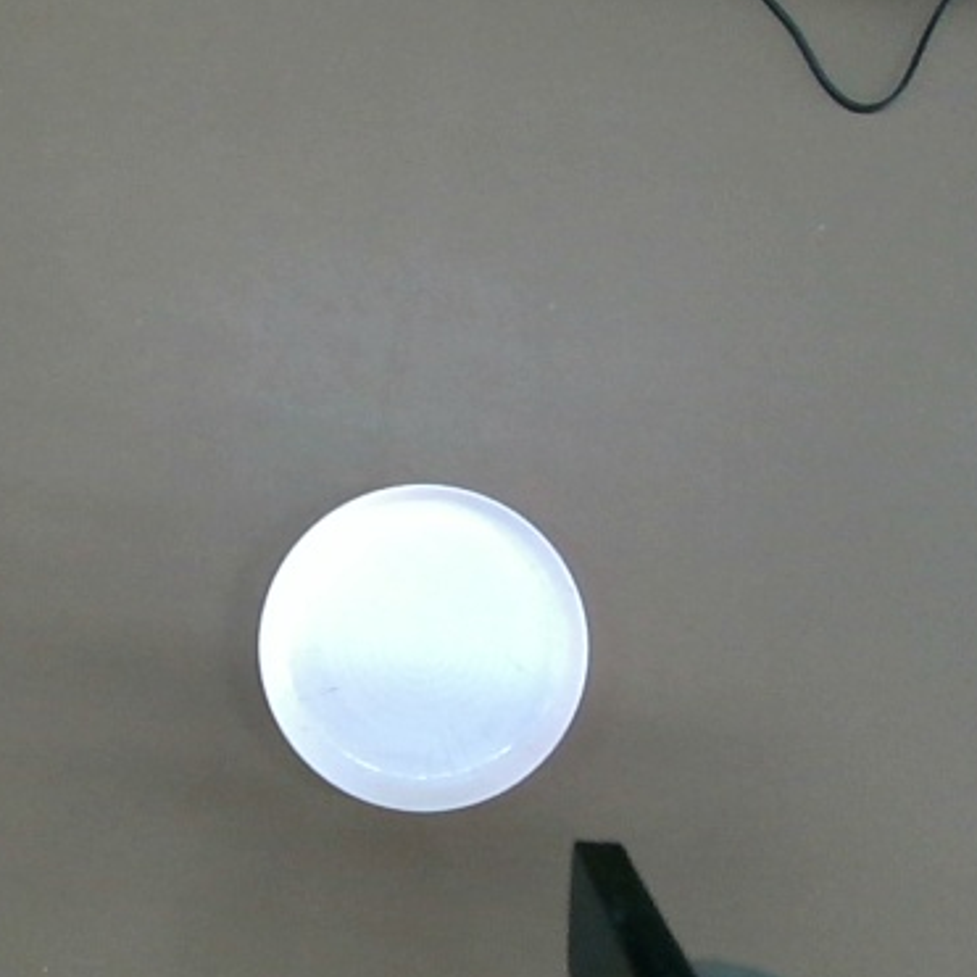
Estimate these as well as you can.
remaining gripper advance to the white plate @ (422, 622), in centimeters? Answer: 41cm or so.
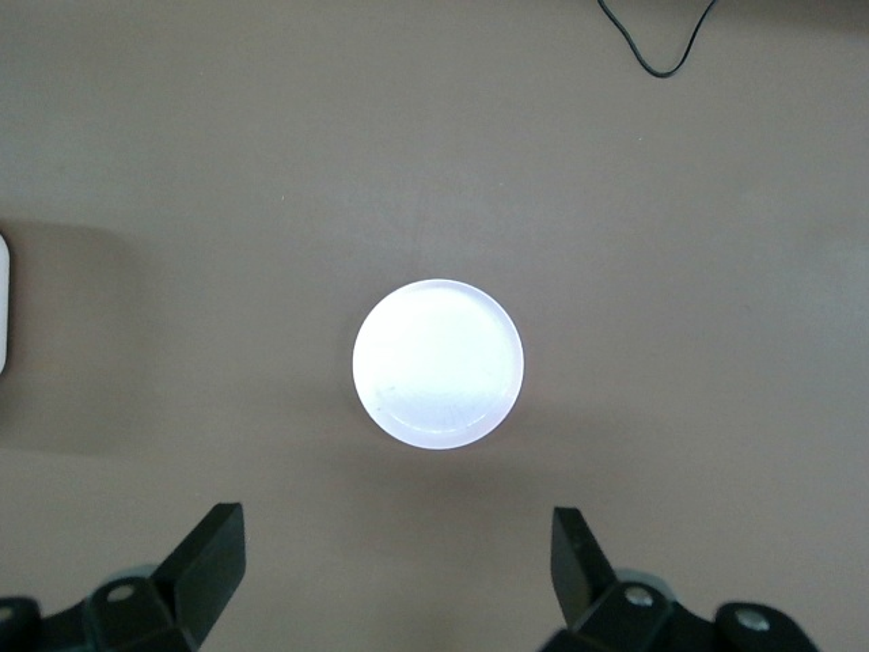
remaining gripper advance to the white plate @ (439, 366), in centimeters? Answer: 41cm or so.
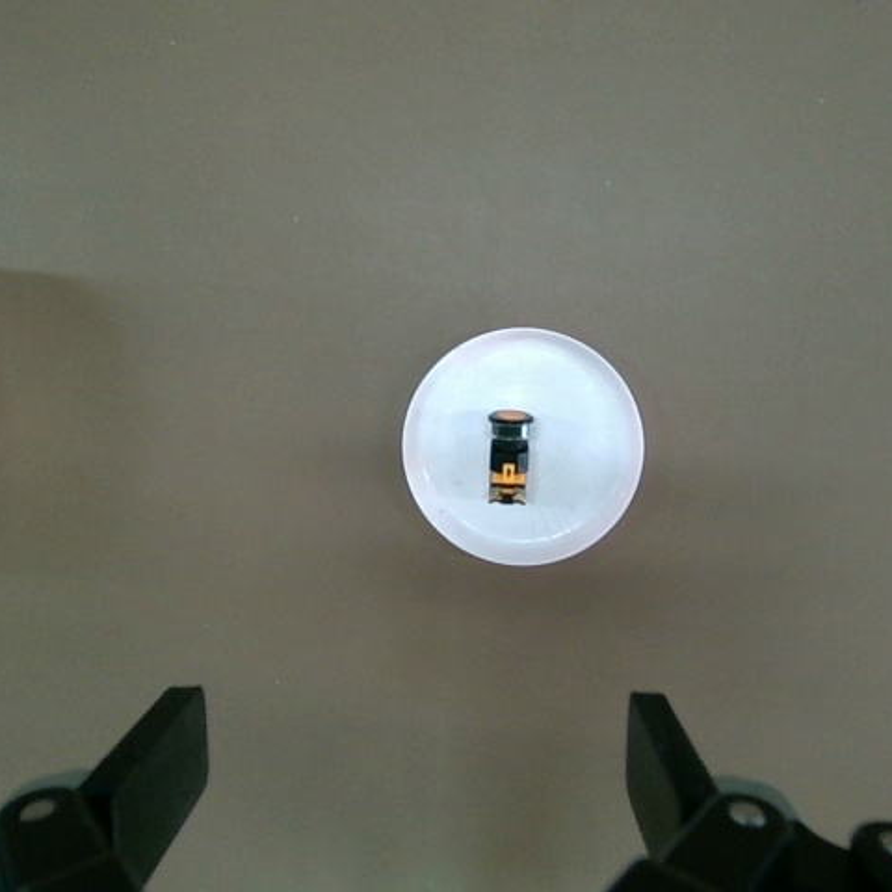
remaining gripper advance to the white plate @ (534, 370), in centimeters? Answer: 40cm or so.
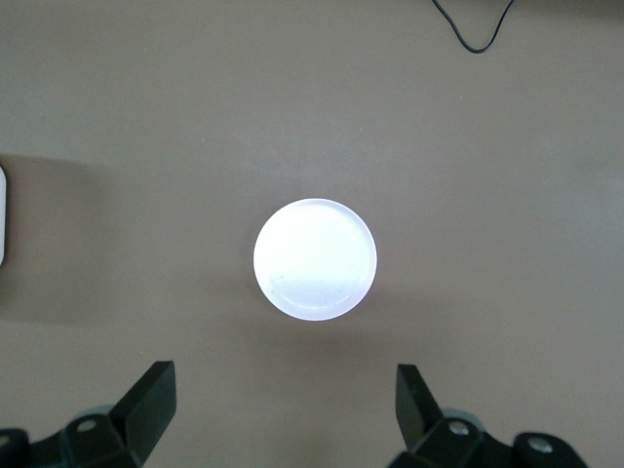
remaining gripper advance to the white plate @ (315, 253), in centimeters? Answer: 41cm or so.
